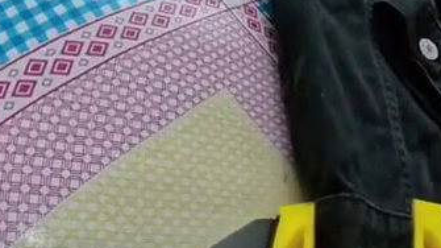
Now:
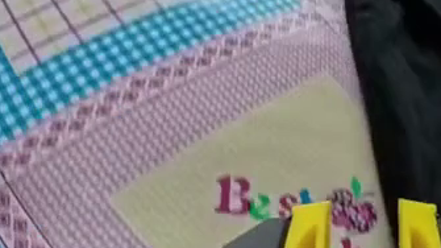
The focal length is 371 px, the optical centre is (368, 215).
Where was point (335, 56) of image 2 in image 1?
[239, 64]
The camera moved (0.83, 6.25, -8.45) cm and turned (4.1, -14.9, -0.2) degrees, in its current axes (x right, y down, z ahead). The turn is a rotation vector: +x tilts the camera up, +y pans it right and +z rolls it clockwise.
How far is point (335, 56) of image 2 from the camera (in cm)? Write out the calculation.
Match in image 1: (239, 64)
Lens distortion: too large to triangulate
Depth by eye ~ 29.2 cm
